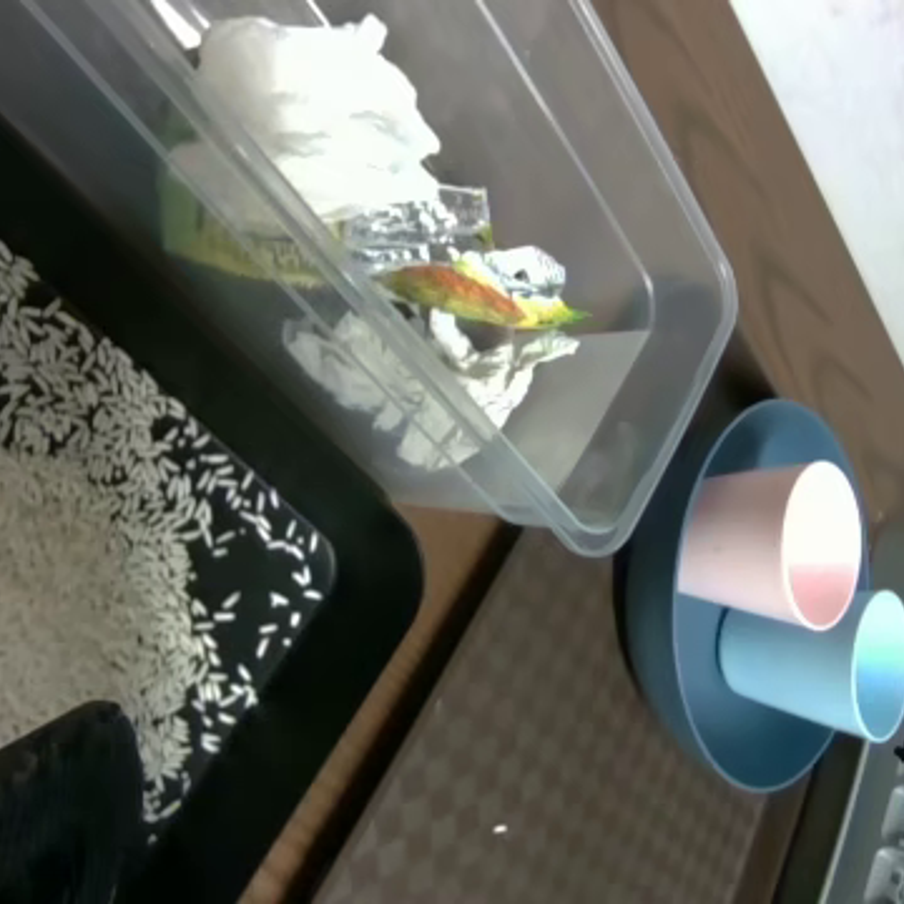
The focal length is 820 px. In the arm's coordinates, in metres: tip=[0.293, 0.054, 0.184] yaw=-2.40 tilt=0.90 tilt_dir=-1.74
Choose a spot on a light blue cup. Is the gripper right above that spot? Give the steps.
Light blue cup: at (832, 676)
Going straight down, the gripper lands at: (42, 591)
Gap right in the picture ≈ 0.325 m
Gap up in the picture ≈ -0.060 m
Picture right, in the arm's axes = (cos(yaw), sin(yaw)) = (cos(-2.40), sin(-2.40)) = (-0.737, -0.675)
Picture up, in the arm's axes = (-sin(yaw), cos(yaw)) = (0.675, -0.737)
Move = gap right × picture right + gap up × picture up = 0.325 × (-0.737, -0.675) + (-0.060) × (0.675, -0.737) = (-0.280, -0.175) m
New position = tip + move = (0.293, 0.054) + (-0.280, -0.175) = (0.013, -0.121) m
Length of the move = √((-0.280)² + (-0.175)²) = 0.330 m
Lined up (within 0.02 m)? 0.330 ≥ 0.02, so no
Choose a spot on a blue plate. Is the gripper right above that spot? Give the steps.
Blue plate: at (759, 744)
Going straight down, the gripper lands at: (42, 591)
Gap right in the picture ≈ 0.345 m
Gap up in the picture ≈ -0.107 m
Picture right, in the arm's axes = (cos(yaw), sin(yaw)) = (cos(-2.40), sin(-2.40)) = (-0.737, -0.675)
Picture up, in the arm's axes = (-sin(yaw), cos(yaw)) = (0.675, -0.737)
Move = gap right × picture right + gap up × picture up = 0.345 × (-0.737, -0.675) + (-0.107) × (0.675, -0.737) = (-0.326, -0.154) m
New position = tip + move = (0.293, 0.054) + (-0.326, -0.154) = (-0.033, -0.100) m
Length of the move = √((-0.326)² + (-0.154)²) = 0.361 m
Lined up (within 0.02 m)? 0.361 ≥ 0.02, so no
